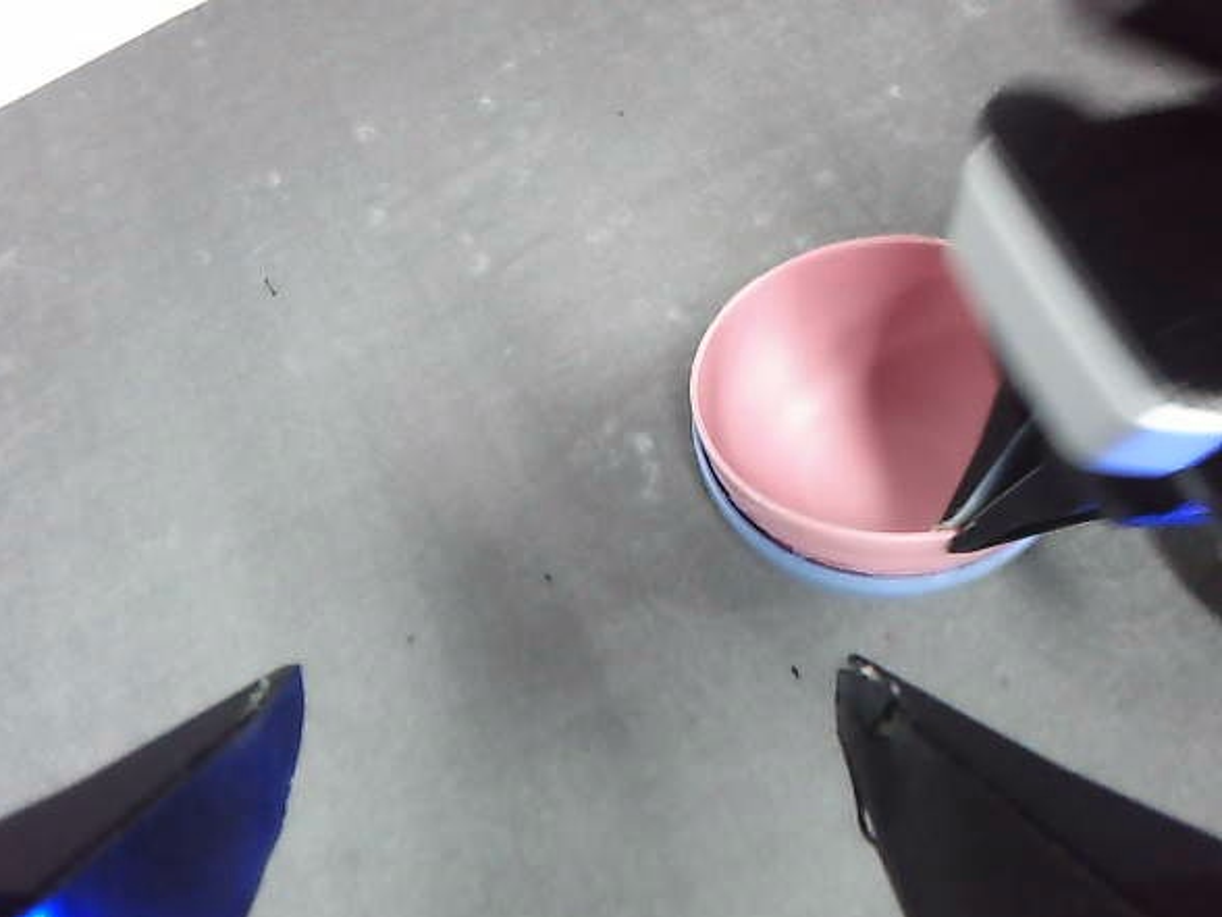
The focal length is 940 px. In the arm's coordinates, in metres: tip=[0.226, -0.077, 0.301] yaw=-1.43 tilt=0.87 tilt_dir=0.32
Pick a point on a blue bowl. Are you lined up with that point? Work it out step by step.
Blue bowl: at (840, 581)
Going straight down, the gripper lands at: (727, 902)
Offset right in the image ≈ 0.061 m
Offset up in the image ≈ 0.124 m
Image right, in the arm's axes = (cos(yaw), sin(yaw)) = (cos(-1.43), sin(-1.43)) = (0.140, -0.990)
Image up, in the arm's axes = (-sin(yaw), cos(yaw)) = (0.990, 0.140)
Move = offset right * image right + offset up * image up = 0.061 * (0.140, -0.990) + 0.124 * (0.990, 0.140) = (0.131, -0.043) m
Target = tip + move = (0.226, -0.077) + (0.131, -0.043) = (0.357, -0.120) m
Distance to move = sqrt(0.131^2 + (-0.043)^2) = 0.138 m
Lined up (within 0.02 m)? 0.138 >= 0.02, so no
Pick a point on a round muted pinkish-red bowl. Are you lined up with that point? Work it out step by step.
Round muted pinkish-red bowl: at (844, 379)
Going straight down, the gripper lands at: (727, 902)
Offset right in the image ≈ 0.076 m
Offset up in the image ≈ 0.225 m
Image right, in the arm's axes = (cos(yaw), sin(yaw)) = (cos(-1.43), sin(-1.43)) = (0.140, -0.990)
Image up, in the arm's axes = (-sin(yaw), cos(yaw)) = (0.990, 0.140)
Move = offset right * image right + offset up * image up = 0.076 * (0.140, -0.990) + 0.225 * (0.990, 0.140) = (0.233, -0.044) m
Target = tip + move = (0.226, -0.077) + (0.233, -0.044) = (0.459, -0.121) m
Distance to move = sqrt(0.233^2 + (-0.044)^2) = 0.237 m
Lined up (within 0.02 m)? 0.237 >= 0.02, so no
